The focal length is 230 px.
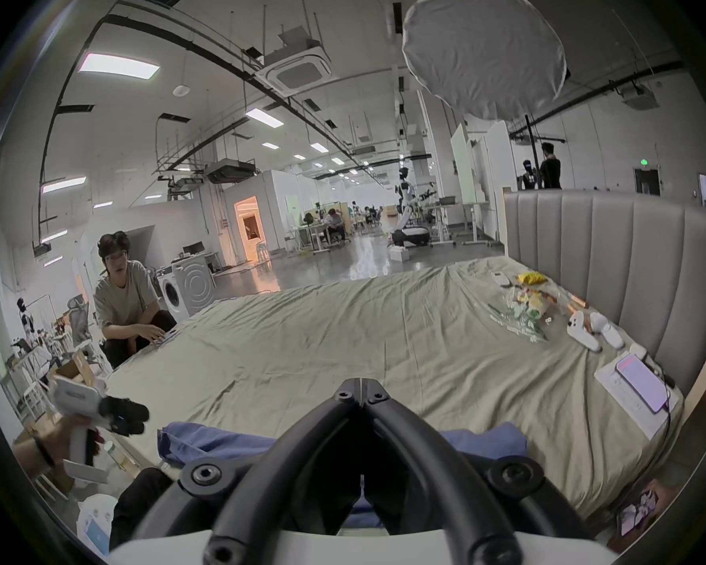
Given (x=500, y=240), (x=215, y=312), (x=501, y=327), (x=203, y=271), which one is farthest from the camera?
(x=500, y=240)

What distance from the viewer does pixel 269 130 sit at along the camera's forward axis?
6.297 m

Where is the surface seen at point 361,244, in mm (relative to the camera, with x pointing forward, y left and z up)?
(5621, -208, 947)

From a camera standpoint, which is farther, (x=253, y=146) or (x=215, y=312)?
(x=253, y=146)

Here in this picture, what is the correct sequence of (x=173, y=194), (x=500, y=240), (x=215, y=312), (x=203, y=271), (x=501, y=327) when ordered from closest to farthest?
(x=501, y=327)
(x=215, y=312)
(x=203, y=271)
(x=500, y=240)
(x=173, y=194)

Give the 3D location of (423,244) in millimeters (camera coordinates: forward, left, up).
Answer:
(3978, -1299, 710)

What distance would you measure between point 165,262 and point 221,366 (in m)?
7.346

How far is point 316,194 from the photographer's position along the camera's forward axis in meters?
7.676

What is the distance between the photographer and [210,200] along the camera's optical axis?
6581 mm

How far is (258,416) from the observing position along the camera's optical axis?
40.7cm

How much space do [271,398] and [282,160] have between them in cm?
859.4

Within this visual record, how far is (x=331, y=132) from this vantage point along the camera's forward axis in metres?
7.202

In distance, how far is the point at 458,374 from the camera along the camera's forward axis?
41.4cm

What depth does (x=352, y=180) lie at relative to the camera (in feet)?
23.984

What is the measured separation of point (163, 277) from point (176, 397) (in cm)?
263.4

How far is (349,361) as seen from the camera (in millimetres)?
551

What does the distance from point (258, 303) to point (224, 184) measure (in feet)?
26.781

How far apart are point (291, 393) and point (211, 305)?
4.074 ft

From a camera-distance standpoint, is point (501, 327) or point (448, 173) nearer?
point (501, 327)

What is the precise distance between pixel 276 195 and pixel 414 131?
16.707ft

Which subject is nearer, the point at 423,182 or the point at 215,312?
the point at 215,312

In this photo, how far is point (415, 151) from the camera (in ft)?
21.833

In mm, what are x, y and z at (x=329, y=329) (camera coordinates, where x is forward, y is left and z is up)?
(734, 78, -156)
